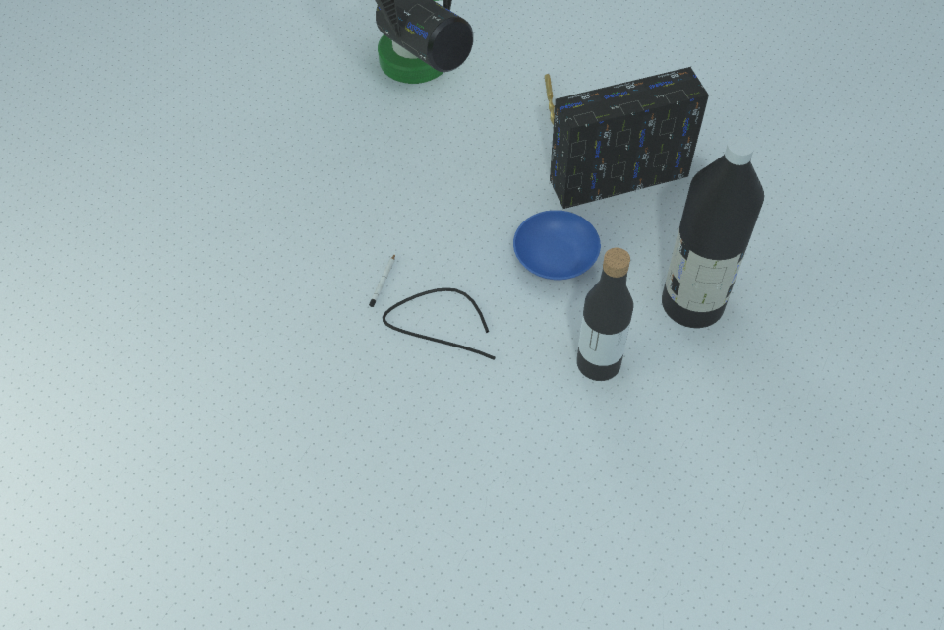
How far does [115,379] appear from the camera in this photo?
1278 millimetres

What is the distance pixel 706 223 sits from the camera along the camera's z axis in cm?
113.0

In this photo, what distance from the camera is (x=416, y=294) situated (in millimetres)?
1339

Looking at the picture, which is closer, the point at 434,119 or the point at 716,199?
the point at 716,199

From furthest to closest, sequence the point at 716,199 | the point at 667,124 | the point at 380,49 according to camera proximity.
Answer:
the point at 380,49
the point at 667,124
the point at 716,199

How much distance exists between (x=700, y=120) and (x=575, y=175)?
193 millimetres

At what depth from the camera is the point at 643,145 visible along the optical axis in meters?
1.36

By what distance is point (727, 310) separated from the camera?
1319 millimetres

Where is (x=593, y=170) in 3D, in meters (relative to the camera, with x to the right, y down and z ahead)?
(0.176, -0.209, 1.374)

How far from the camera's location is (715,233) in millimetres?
1135

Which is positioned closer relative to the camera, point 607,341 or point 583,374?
point 607,341

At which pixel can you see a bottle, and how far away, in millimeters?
[713, 236], 1141 millimeters

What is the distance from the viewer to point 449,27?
1086mm

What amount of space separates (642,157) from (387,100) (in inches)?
17.47

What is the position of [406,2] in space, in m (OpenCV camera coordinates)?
(-0.077, -0.370, 1.124)

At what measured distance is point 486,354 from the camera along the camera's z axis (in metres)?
1.28

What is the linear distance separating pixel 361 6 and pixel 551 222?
23.70 inches

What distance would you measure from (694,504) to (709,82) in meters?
0.75
